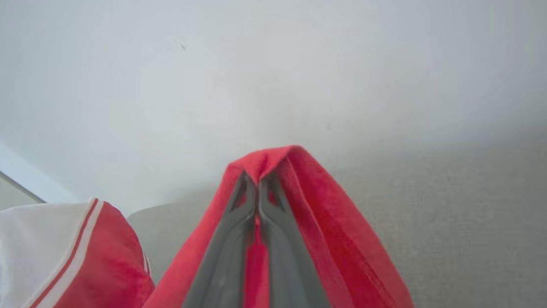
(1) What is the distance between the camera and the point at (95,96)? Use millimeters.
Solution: Depth: 569 millimeters.
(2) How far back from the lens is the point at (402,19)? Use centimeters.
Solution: I'd estimate 33.3 centimeters.
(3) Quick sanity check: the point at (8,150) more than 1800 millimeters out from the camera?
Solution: no
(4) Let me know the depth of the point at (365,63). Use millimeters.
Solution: I'd say 379 millimeters.
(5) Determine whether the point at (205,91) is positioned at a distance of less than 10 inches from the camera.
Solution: no
